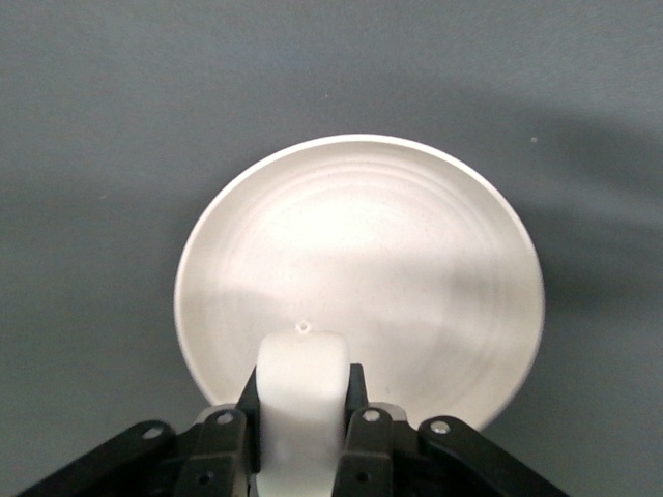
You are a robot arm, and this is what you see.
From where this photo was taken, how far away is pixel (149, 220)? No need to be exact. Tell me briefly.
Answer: Looks like 236 millimetres.
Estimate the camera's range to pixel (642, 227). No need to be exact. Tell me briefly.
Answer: Estimated at 230 millimetres.
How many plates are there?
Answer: One
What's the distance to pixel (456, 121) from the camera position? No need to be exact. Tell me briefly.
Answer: Estimated at 216 millimetres.
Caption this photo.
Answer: A black gripper with a smooth white piece between its jaws is above a round, pale dish on a grey surface.
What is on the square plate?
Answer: The plate is round, not square, and looks empty.
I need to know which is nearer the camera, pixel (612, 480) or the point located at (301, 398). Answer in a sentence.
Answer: I'd say the point located at (301, 398).
